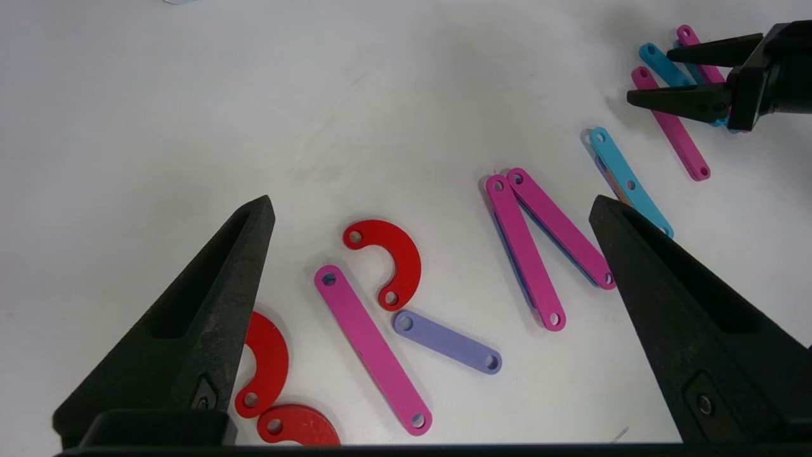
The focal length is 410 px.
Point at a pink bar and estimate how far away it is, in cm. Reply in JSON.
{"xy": [356, 324], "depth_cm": 27.5}
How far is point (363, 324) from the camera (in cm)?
27.6
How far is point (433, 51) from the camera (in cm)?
35.1
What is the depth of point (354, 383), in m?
0.276
